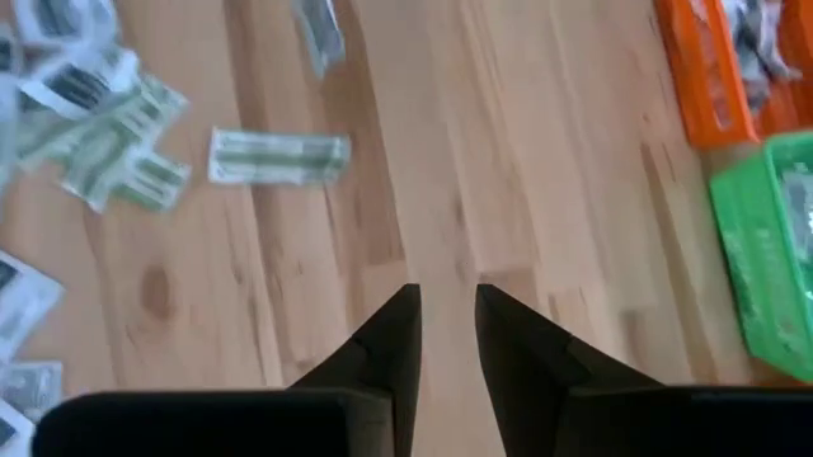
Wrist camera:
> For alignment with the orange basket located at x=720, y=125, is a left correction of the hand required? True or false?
False
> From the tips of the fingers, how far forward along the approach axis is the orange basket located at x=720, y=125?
It's 17.0 centimeters.
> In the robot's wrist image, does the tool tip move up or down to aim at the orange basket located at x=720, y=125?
Move the hand up.
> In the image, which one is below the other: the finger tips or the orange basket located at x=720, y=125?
The finger tips appear below the orange basket located at x=720, y=125 in the image.
